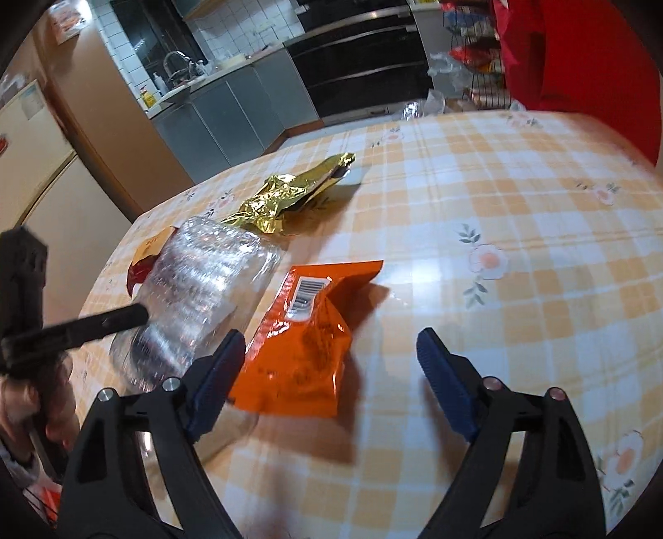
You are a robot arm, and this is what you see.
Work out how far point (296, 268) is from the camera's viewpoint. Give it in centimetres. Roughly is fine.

The camera is 20 centimetres from point (296, 268).

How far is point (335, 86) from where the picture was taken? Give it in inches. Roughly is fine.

That's 59 inches.

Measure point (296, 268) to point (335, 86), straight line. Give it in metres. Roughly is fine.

roughly 1.84 metres

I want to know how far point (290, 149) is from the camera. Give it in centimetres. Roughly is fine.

It's roughly 39 centimetres from the lens.

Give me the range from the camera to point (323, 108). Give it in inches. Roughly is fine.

It's 66 inches away.

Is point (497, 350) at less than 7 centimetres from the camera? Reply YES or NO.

NO

